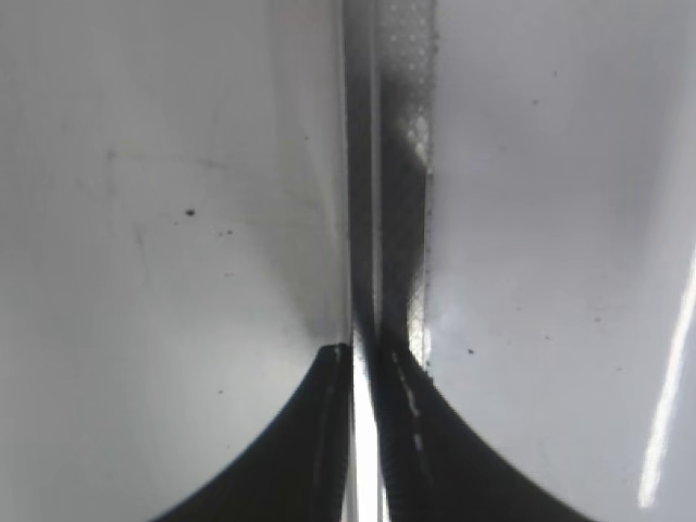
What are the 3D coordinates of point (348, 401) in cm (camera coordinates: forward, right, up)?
(10.3, 0.0, -3.1)

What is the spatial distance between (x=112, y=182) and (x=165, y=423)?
0.056m

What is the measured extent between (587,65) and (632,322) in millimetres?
60

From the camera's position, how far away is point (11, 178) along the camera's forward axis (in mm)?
100

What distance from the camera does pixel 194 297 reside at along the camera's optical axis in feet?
0.355

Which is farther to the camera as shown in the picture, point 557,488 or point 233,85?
point 557,488

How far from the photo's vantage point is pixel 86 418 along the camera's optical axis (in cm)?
11.9

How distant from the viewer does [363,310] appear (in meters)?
0.105

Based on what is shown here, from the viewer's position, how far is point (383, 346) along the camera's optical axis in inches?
4.24

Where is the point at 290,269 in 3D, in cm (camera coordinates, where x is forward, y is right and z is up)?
(10.5, -1.1, -0.5)

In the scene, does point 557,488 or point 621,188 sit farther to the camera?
point 557,488

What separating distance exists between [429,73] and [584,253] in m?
0.046

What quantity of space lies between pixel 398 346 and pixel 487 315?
19 mm

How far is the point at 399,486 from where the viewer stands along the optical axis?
8.5cm

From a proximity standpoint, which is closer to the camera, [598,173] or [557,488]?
[598,173]

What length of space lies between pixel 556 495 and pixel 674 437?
0.030 metres

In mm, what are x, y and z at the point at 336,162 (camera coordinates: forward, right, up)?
(93, -2, 14)

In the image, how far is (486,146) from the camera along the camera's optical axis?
0.305 feet

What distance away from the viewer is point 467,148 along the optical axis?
0.093m

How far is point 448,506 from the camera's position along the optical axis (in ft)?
0.205

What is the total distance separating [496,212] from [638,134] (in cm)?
2.8
